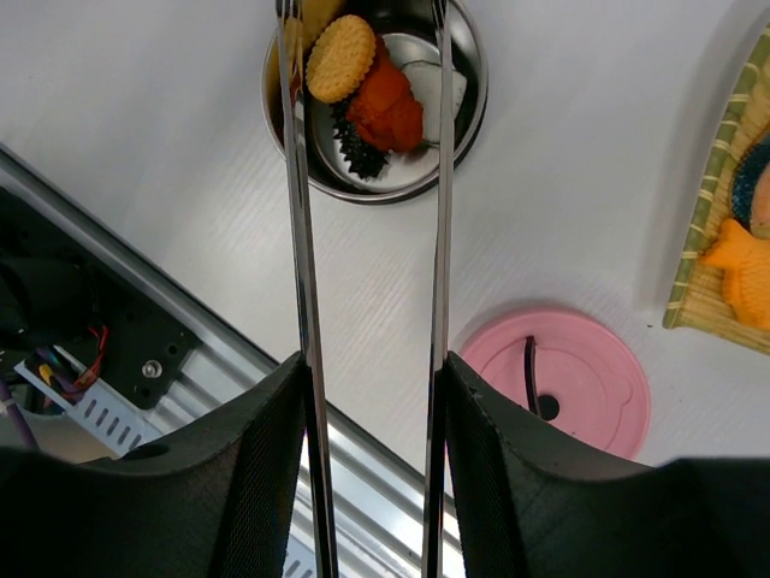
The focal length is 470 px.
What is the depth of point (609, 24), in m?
0.275
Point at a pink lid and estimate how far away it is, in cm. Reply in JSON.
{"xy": [590, 376], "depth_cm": 28.7}
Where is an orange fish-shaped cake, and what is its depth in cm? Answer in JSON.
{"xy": [739, 253], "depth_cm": 24.8}
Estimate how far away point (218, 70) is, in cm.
31.6
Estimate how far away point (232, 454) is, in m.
0.071
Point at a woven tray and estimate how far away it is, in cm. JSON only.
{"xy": [696, 306], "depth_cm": 26.1}
